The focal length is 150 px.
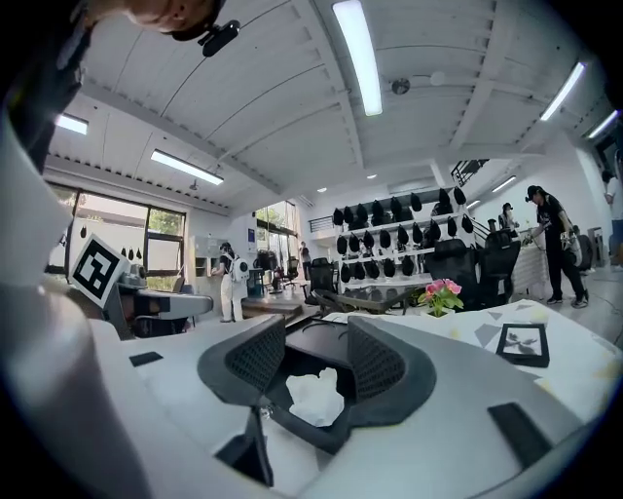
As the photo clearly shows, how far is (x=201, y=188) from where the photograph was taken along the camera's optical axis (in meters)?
2.730

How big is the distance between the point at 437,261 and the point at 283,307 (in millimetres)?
2657

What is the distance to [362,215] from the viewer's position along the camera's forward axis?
199.2 cm

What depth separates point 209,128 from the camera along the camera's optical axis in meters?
1.405

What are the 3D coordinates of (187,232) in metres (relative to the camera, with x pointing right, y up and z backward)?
(-3.017, 0.325, -2.951)

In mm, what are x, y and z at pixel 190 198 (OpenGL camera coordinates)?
(-2960, 1152, -2908)

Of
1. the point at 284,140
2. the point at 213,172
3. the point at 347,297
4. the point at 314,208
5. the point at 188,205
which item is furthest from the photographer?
the point at 314,208

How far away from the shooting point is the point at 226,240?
11.829 feet

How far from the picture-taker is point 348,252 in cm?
211.9

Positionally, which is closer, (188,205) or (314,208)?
(188,205)

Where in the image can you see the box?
(326, 348)

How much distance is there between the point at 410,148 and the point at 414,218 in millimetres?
1430

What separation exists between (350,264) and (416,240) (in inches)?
36.70

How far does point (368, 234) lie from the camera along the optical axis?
191.1cm

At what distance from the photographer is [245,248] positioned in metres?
4.604

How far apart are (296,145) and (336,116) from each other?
0.767 meters

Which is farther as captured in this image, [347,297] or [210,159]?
[210,159]

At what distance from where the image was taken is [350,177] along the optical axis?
2650 mm
